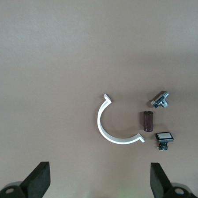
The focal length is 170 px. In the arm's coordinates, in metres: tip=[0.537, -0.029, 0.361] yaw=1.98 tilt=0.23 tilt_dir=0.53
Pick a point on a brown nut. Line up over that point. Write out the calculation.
Brown nut: at (148, 121)
Where the gripper would land: (103, 90)
Offset right in the image ≈ 0.135 m
Offset up in the image ≈ -0.097 m
Image right, in the arm's axes = (cos(yaw), sin(yaw)) = (cos(1.98), sin(1.98)) = (-0.398, 0.917)
Image up, in the arm's axes = (-sin(yaw), cos(yaw)) = (-0.917, -0.398)
Move = offset right * image right + offset up * image up = 0.135 * (-0.398, 0.917) + (-0.097) * (-0.917, -0.398) = (0.035, 0.162) m
Target = tip + move = (0.537, -0.029) + (0.035, 0.162) = (0.572, 0.133) m
Distance to move = sqrt(0.035^2 + 0.162^2) = 0.166 m
Lined up already (within 0.02 m)? 0.166 >= 0.02, so no
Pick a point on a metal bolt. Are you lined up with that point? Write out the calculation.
Metal bolt: at (161, 100)
Where the gripper would land: (103, 90)
Offset right in the image ≈ 0.173 m
Offset up in the image ≈ -0.029 m
Image right, in the arm's axes = (cos(yaw), sin(yaw)) = (cos(1.98), sin(1.98)) = (-0.398, 0.917)
Image up, in the arm's axes = (-sin(yaw), cos(yaw)) = (-0.917, -0.398)
Move = offset right * image right + offset up * image up = 0.173 * (-0.398, 0.917) + (-0.029) * (-0.917, -0.398) = (-0.042, 0.170) m
Target = tip + move = (0.537, -0.029) + (-0.042, 0.170) = (0.495, 0.141) m
Distance to move = sqrt((-0.042)^2 + 0.170^2) = 0.175 m
Lined up (within 0.02 m)? 0.175 >= 0.02, so no
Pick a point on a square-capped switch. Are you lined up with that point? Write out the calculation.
Square-capped switch: at (164, 139)
Where the gripper would land: (103, 90)
Offset right in the image ≈ 0.190 m
Offset up in the image ≈ -0.159 m
Image right, in the arm's axes = (cos(yaw), sin(yaw)) = (cos(1.98), sin(1.98)) = (-0.398, 0.917)
Image up, in the arm's axes = (-sin(yaw), cos(yaw)) = (-0.917, -0.398)
Move = offset right * image right + offset up * image up = 0.190 * (-0.398, 0.917) + (-0.159) * (-0.917, -0.398) = (0.070, 0.238) m
Target = tip + move = (0.537, -0.029) + (0.070, 0.238) = (0.607, 0.209) m
Distance to move = sqrt(0.070^2 + 0.238^2) = 0.248 m
Lined up (within 0.02 m)? 0.248 >= 0.02, so no
